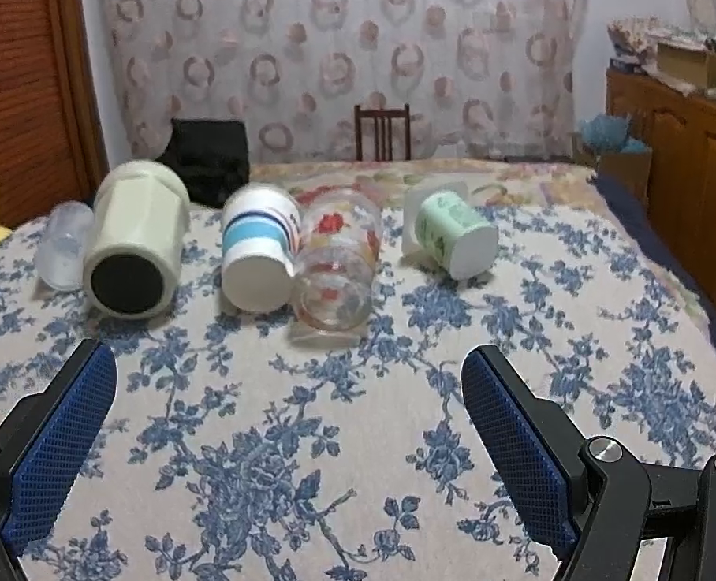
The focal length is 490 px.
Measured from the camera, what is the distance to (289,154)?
7.102 ft

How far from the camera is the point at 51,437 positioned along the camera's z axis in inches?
2.95

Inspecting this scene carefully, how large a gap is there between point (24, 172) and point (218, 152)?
541mm

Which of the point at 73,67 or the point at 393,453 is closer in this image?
the point at 393,453

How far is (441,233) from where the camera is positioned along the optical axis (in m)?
0.35

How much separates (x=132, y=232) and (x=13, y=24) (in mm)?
1083

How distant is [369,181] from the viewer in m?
1.37

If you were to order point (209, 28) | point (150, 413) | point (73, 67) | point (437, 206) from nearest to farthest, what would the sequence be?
point (150, 413), point (437, 206), point (73, 67), point (209, 28)

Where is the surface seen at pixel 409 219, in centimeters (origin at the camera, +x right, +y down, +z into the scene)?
(4.2, -5.6, 38.4)

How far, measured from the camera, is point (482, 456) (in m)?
0.22

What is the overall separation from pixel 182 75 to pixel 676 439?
228.6 centimetres

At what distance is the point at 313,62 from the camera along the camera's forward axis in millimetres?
1947

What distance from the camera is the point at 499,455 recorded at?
0.323ft

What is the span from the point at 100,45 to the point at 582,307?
7.894 feet

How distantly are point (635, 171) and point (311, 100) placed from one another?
4.671 feet

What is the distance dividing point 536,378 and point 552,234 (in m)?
0.20

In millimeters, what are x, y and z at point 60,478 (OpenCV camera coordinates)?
(-55, 39, 77)

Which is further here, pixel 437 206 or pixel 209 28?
pixel 209 28

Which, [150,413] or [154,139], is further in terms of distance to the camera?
[154,139]

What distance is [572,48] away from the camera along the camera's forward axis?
1.81 meters

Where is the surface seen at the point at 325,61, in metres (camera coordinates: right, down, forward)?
(-0.126, -0.990, 1.947)

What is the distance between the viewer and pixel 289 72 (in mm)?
1974

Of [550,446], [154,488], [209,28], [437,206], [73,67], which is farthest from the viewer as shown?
[209,28]
